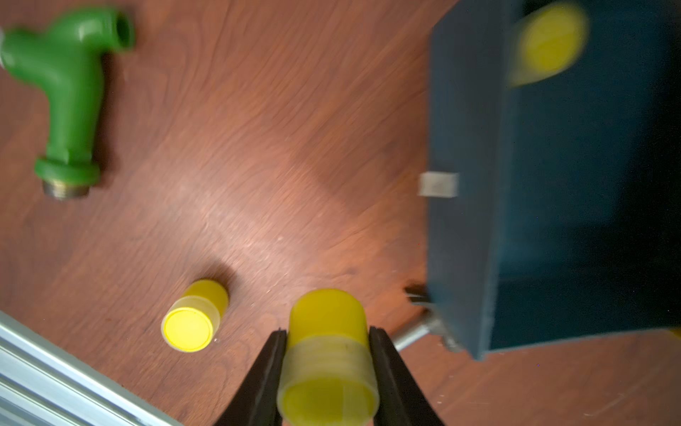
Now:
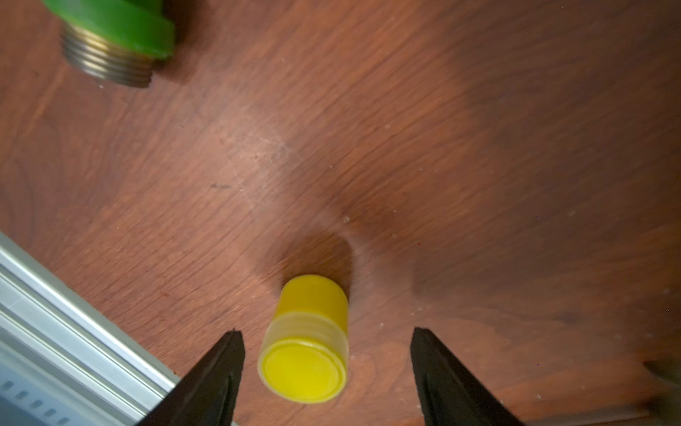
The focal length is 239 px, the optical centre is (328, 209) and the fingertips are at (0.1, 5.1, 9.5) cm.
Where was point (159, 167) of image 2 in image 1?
[97, 235]
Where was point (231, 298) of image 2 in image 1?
[154, 309]
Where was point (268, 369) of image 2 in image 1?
[167, 329]
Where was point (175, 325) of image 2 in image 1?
[118, 342]
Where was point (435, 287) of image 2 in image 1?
[273, 271]
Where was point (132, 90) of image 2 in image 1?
[79, 199]
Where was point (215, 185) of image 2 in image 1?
[133, 238]
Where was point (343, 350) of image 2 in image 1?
[214, 316]
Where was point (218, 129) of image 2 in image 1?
[130, 207]
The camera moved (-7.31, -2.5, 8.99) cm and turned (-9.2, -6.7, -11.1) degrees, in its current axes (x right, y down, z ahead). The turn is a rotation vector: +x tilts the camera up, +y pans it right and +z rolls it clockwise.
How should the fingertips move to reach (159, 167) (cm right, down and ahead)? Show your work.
In image 1: (97, 235)
Lens distortion: small
Without the rotation = (97, 235) rotated by (9.2, 6.7, 11.1) degrees = (147, 158)
Disparity in x = 147 - 159 = -12 px
Pixels from centre = 147 - 328 = -181 px
Depth = (focal length * move right - pixels from centre * move ahead) / disparity = (239 * (-7.31) - (-181) * 8.99) / (-12) = (-1747.09 - (-1627.19)) / (-12) = -119.9 / (-12) = 10.0 cm
Right of the camera ~ -7.1 cm
Down from the camera ~ -1.6 cm
Offset = (right, down, depth) - fingertips = (-7.1, -1.6, 10.0) - (0.1, 5.1, 9.5) = (-7.2, -6.7, 0.5) cm
Between the fingers? no
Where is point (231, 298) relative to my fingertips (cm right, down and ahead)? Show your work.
In image 1: (154, 309)
Lens distortion: small
Without the rotation = (154, 309) rotated by (9.2, 6.7, 11.1) degrees = (189, 233)
Disparity in y = 233 - 298 = -65 px
Pixels from centre = 233 - 209 = 24 px
Depth = (focal length * move down - pixels from centre * move ahead) / disparity = (239 * (-2.5) - 24 * 8.99) / (-65) = (-597.5 - 215.76) / (-65) = -813.26 / (-65) = 12.5 cm
Right of the camera ~ -5.1 cm
Down from the camera ~ 4.3 cm
Offset = (right, down, depth) - fingertips = (-5.1, 4.3, 12.5) - (0.1, 5.1, 9.5) = (-5.2, -0.8, 3.0) cm
Between the fingers? no
